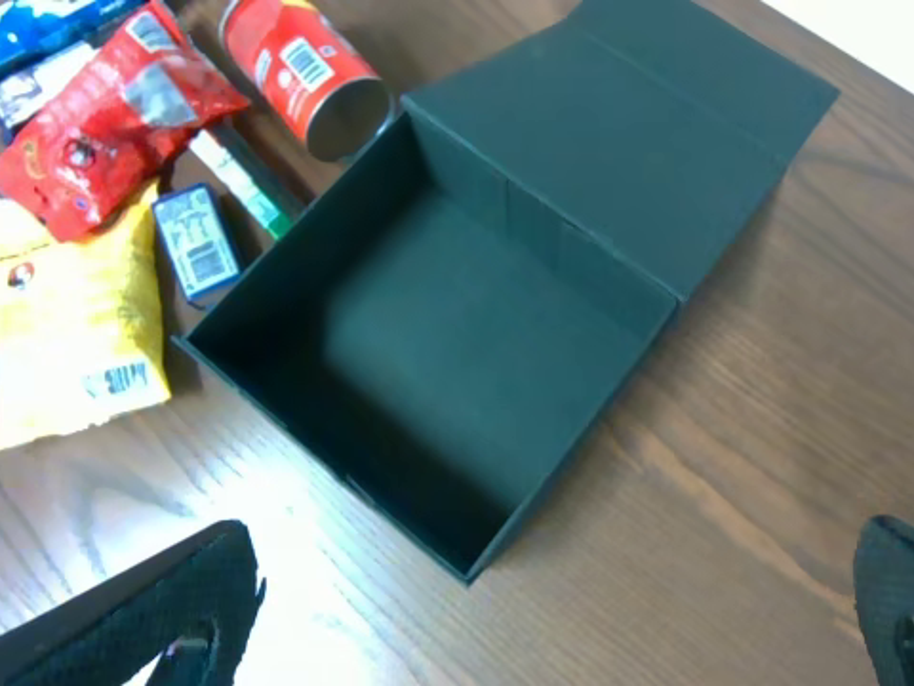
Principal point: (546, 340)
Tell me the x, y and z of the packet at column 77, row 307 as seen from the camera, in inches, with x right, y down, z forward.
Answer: (-11.2, -0.8, 14.7)
